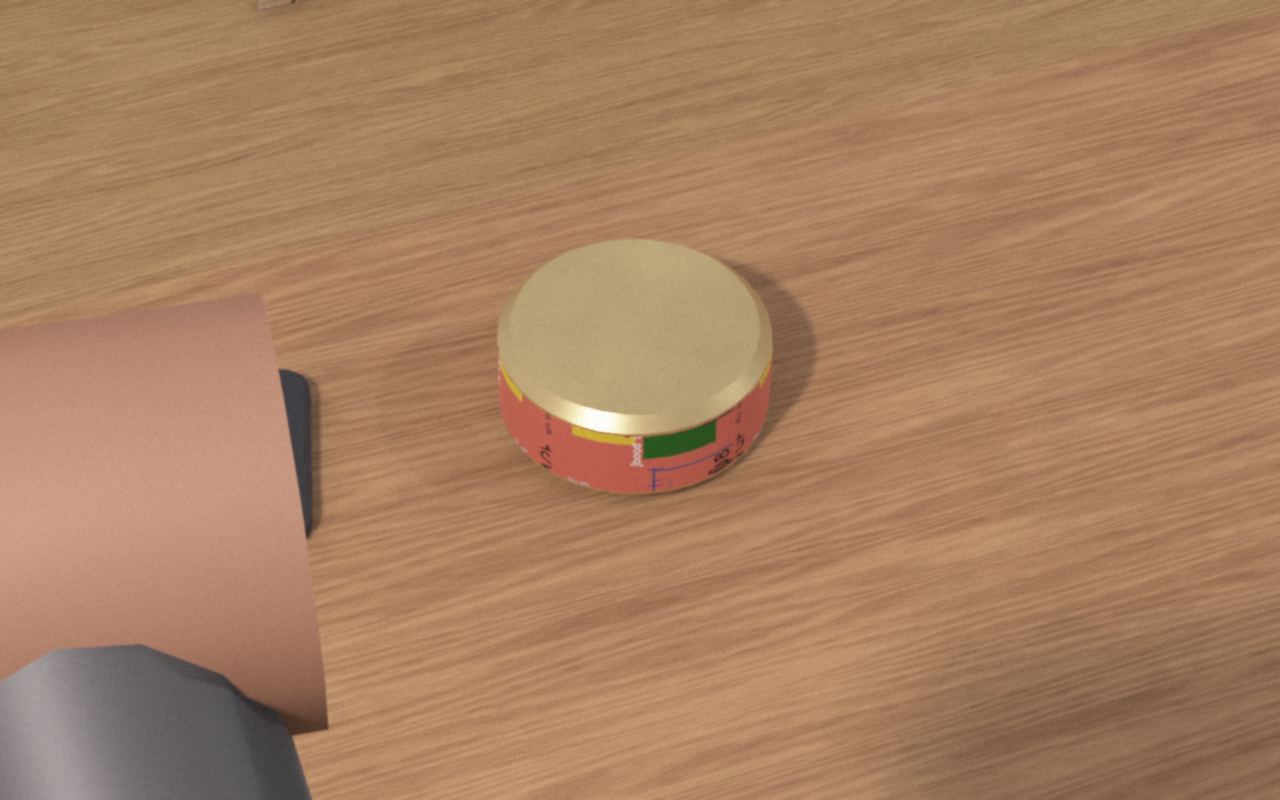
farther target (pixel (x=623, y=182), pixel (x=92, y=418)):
Pixel (x=623, y=182)
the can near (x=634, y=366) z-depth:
91.1 cm
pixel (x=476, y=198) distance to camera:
205.7 cm
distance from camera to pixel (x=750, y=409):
91.7 cm
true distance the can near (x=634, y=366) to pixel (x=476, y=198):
115.9 cm
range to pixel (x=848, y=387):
95.5 cm
